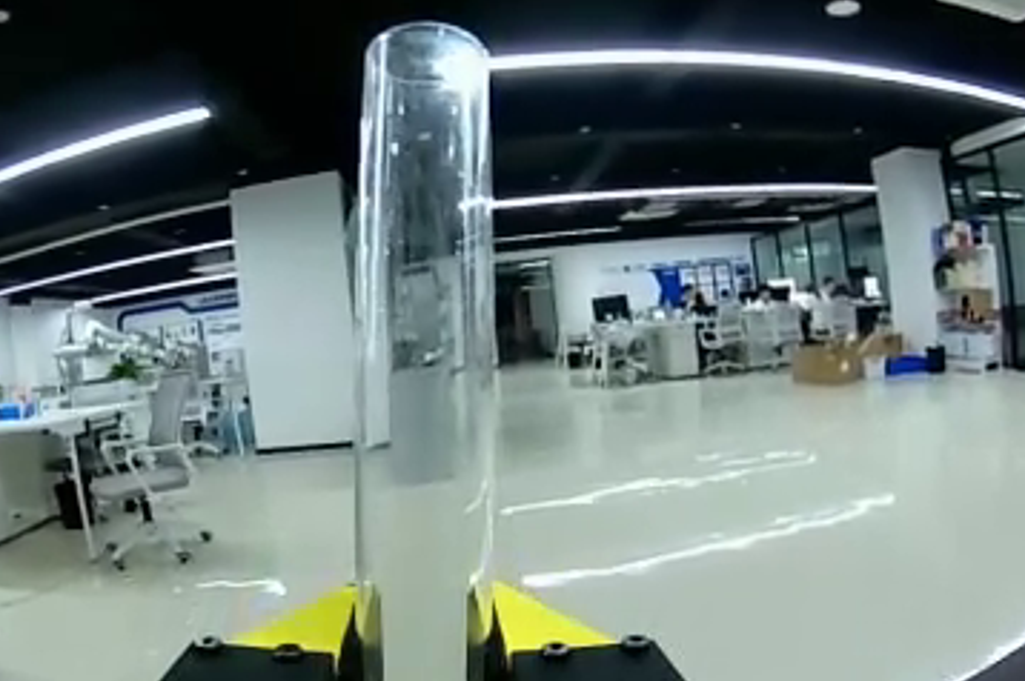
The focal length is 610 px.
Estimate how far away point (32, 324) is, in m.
5.27
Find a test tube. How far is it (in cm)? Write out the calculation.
Pixel: (425, 175)
Opposite edges: (356, 502), (491, 502)
Size in pixels = 491 - 356 = 135 px
Real size ≈ 2.1 cm
Depth = focal length × real size / size in pixels = 610 × 2.1 / 135 = 9.5 cm
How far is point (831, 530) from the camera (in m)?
2.13
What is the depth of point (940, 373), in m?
4.36
